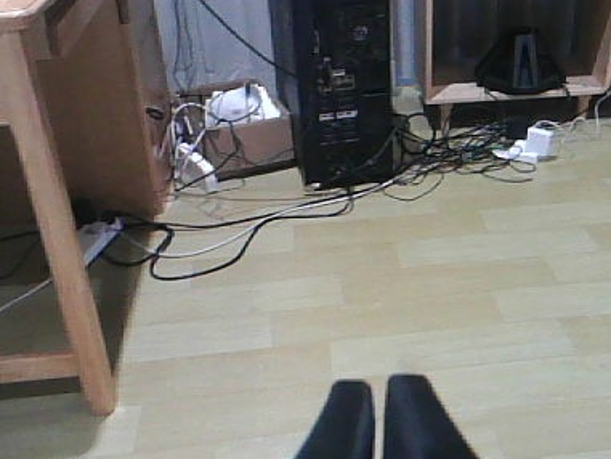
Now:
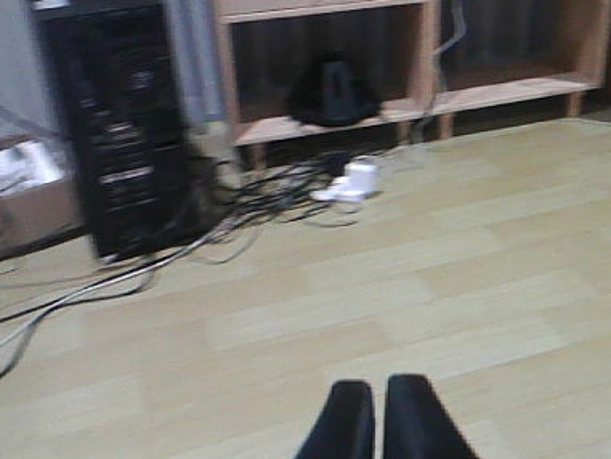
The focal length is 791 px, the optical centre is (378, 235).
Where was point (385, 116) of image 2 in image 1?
[567, 89]
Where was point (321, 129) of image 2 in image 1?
[506, 96]
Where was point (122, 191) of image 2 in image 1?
[334, 129]
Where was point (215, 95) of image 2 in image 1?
[409, 61]
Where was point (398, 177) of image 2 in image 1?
[575, 145]
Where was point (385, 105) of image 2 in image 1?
[568, 79]
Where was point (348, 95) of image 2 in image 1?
[535, 67]
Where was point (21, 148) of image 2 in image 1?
[252, 88]
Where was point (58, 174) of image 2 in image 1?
[279, 112]
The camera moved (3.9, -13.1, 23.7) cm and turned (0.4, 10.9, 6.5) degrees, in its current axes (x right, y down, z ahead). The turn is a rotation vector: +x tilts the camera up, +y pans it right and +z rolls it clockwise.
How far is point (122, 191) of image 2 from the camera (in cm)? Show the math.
In image 1: (334, 129)
Lens distortion: small
With the camera's turn undone = (334, 129) rotated by (-0.4, -10.9, -6.5) degrees = (168, 146)
Parallax in x = 168 − 122 = 46 px
Pixels from centre = 168 − 378 = -210 px
Depth = (focal length × move right − pixels from centre × move ahead) / parallax = (791 × 3.9 − (-210) × 23.7) / 46 = (3084.9 − (-4977)) / 46 = 8061.9 / 46 = 175.3 cm
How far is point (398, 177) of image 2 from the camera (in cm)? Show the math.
In image 1: (575, 145)
Lens distortion: small
With the camera's turn undone = (575, 145) rotated by (-0.4, -10.9, -6.5) degrees = (410, 140)
Parallax in y = 140 − 177 = -37 px
Pixels from centre = 140 − 235 = -95 px
Depth = (focal length × move down − pixels from centre × move ahead) / parallax = (791 × (-13.1) − (-95) × 23.7) / (-37) = (-10362.1 − (-2251.5)) / (-37) = -8110.6 / (-37) = 219.2 cm
